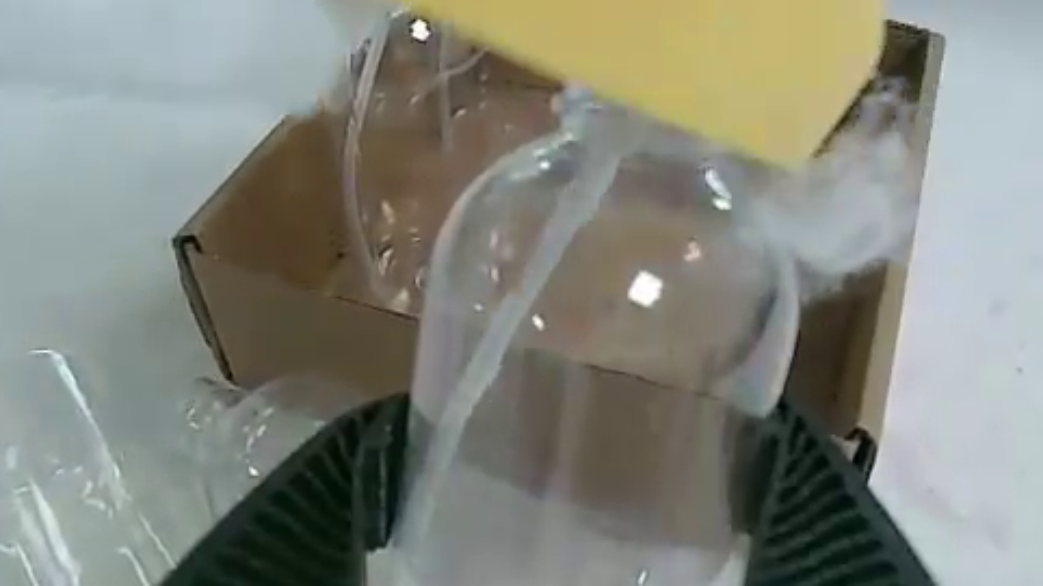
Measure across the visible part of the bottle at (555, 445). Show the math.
Physical size ≈ 4.4 cm
Edge pixels: (412, 421), (736, 476)
Size in pixels = √((736 − 412)² + (476 − 421)²) = 329 px
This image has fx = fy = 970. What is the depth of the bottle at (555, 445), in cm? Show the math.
Depth = focal length × physical size ÷ size in pixels = 970 × 4.4 ÷ 329 = 13.0 cm
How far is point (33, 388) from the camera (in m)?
0.266
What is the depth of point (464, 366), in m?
0.132
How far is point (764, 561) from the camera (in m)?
0.099
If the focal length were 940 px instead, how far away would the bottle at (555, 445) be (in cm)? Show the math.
Depth = focal length × physical size ÷ size in pixels = 940 × 4.4 ÷ 329 = 12.6 cm
